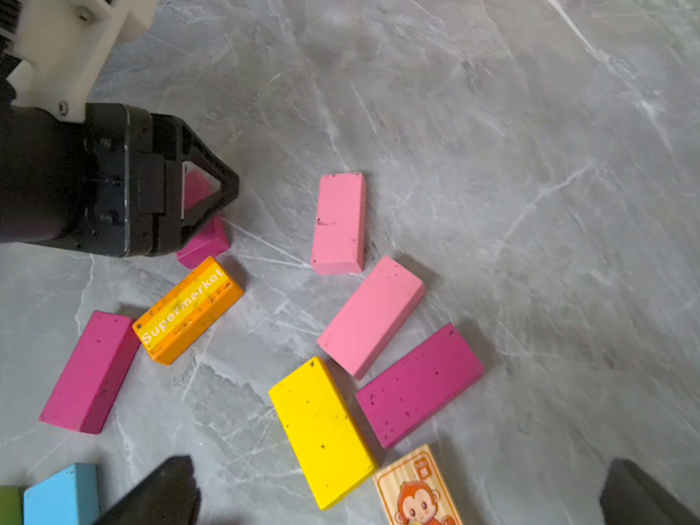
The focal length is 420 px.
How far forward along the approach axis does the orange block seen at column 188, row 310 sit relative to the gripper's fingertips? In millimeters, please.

Measured along the approach axis, the fingertips are short of the orange block seen at column 188, row 310 by 141 millimeters.

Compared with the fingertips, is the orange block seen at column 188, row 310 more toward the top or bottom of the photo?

The orange block seen at column 188, row 310 is closer to the top edge than the fingertips.

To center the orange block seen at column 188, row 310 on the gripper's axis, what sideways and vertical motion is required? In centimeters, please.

The alignment correction needed for the orange block seen at column 188, row 310 in the tool frame is 12.5 centimeters left and 5.6 centimeters down.

